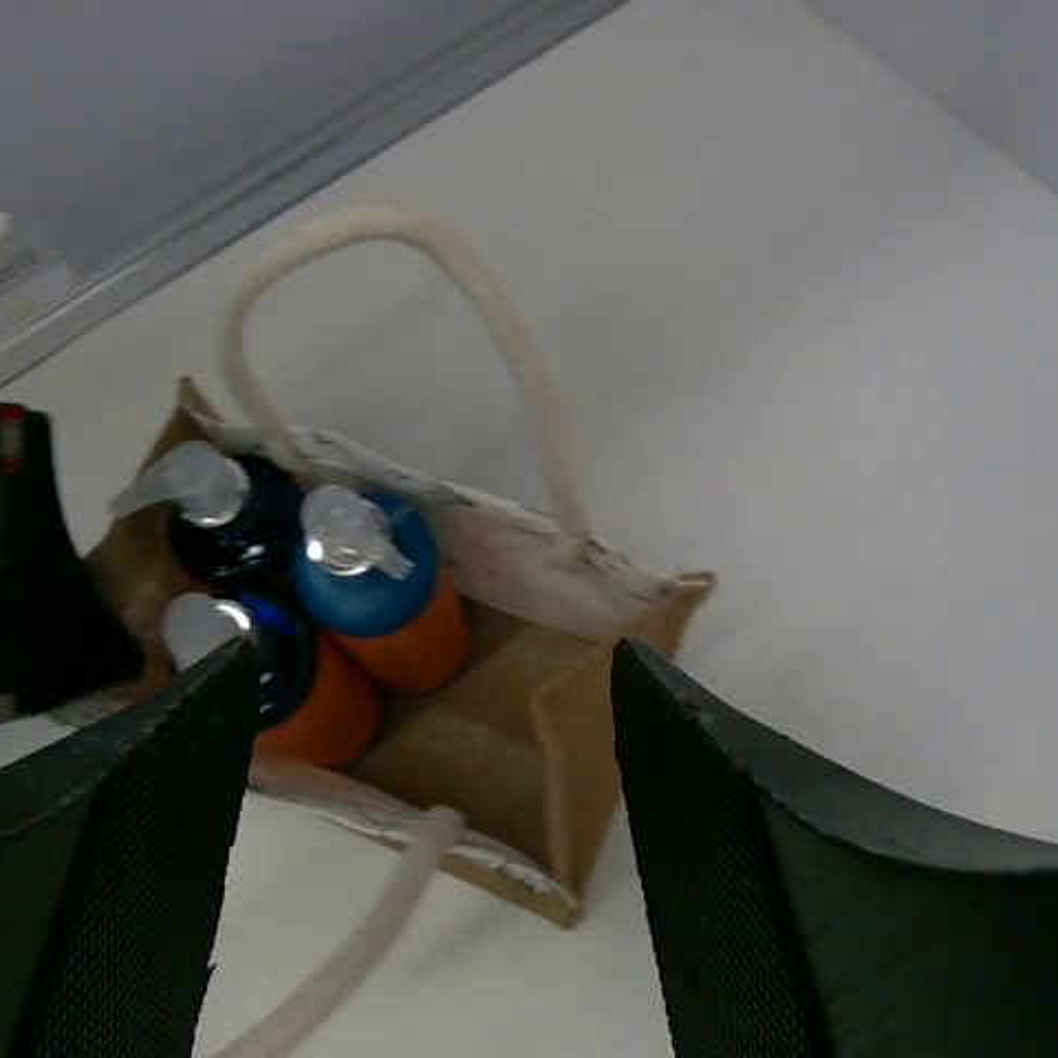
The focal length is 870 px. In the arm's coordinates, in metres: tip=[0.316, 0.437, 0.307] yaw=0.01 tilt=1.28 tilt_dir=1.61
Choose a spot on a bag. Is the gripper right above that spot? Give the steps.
Bag: at (510, 748)
Where the gripper would land: (495, 817)
Error right in the picture ≈ 0.007 m
Error up in the picture ≈ 0.033 m
Picture right, in the arm's axes = (cos(yaw), sin(yaw)) = (cos(0.01), sin(0.01)) = (1.000, 0.010)
Picture up, in the arm's axes = (-sin(yaw), cos(yaw)) = (-0.010, 1.000)
Move = error right · picture right + error up · picture up = 0.007 · (1.000, 0.010) + 0.033 · (-0.010, 1.000) = (0.007, 0.033) m
Goal = tip + move = (0.316, 0.437) + (0.007, 0.033) = (0.323, 0.470) m
Length of the move = √(0.007² + 0.033²) = 0.034 m
Lined up (within 0.02 m)? 0.034 ≥ 0.02, so no
